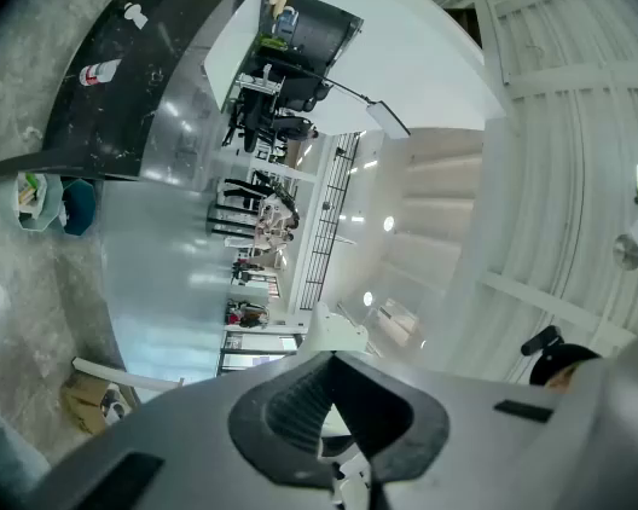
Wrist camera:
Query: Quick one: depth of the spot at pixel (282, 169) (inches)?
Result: 221.3 in.
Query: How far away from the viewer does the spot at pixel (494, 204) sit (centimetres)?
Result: 113.4 cm.
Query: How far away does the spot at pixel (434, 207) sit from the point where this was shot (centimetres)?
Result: 536.7 cm.
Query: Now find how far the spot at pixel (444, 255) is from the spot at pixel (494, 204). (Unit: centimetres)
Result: 436.1 cm.
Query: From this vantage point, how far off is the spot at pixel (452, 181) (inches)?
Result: 188.0 in.
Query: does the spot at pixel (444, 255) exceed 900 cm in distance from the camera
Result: No.
